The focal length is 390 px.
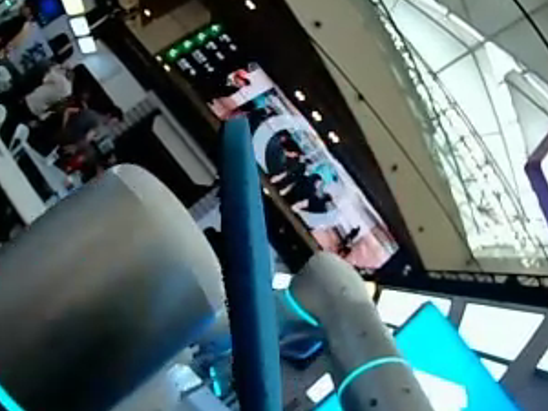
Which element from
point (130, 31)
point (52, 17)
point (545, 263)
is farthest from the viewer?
point (130, 31)

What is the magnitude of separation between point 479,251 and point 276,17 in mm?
4911

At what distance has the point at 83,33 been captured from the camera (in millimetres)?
6865

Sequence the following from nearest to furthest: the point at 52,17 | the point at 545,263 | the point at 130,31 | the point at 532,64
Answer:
the point at 532,64 → the point at 545,263 → the point at 52,17 → the point at 130,31

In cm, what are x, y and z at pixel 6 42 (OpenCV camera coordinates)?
(-317.5, -213.2, 356.7)

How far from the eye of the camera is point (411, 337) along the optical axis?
1.31 meters

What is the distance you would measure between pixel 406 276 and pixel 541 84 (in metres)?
3.81

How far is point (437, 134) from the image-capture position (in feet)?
17.50

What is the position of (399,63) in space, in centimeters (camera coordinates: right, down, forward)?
(180.7, -215.7, 524.6)

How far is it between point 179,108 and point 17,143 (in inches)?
169.32

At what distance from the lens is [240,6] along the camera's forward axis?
627.0cm

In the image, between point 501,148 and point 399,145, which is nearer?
point 501,148

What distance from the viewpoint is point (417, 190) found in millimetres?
5971

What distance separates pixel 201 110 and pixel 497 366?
20.144ft

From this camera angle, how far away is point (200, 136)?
6.90 metres

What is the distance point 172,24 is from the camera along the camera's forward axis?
6841mm

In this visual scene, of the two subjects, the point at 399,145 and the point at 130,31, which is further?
the point at 130,31

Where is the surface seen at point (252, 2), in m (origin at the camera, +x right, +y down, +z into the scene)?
(-0.354, -3.514, 6.000)

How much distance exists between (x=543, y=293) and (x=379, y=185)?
3.25m

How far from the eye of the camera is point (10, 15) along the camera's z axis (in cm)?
364.5

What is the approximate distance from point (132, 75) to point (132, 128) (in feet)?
3.98

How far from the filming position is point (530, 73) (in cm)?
368.0
